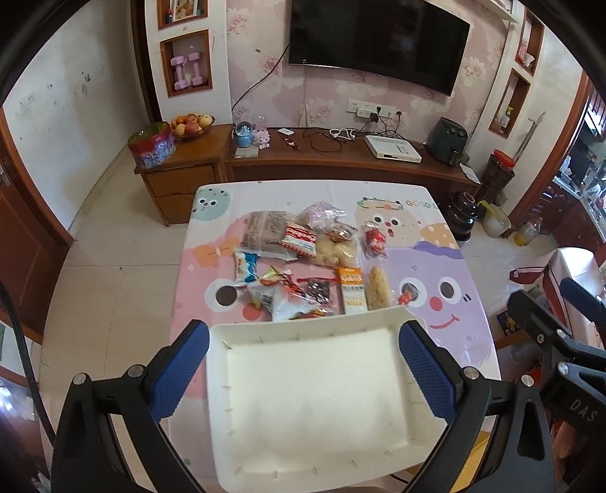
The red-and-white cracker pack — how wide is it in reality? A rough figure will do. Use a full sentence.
A gripper closing on the red-and-white cracker pack needs an opening of about 6 centimetres.

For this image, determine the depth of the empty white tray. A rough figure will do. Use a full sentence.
Along the camera's viewing axis, the empty white tray is 31 centimetres out.

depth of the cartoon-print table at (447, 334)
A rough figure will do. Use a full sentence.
Relative to the camera, the cartoon-print table sits at a depth of 38 centimetres.

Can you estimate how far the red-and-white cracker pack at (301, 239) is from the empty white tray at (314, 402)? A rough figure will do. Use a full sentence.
In the real scene, the empty white tray and the red-and-white cracker pack are separated by 29 centimetres, point to point.

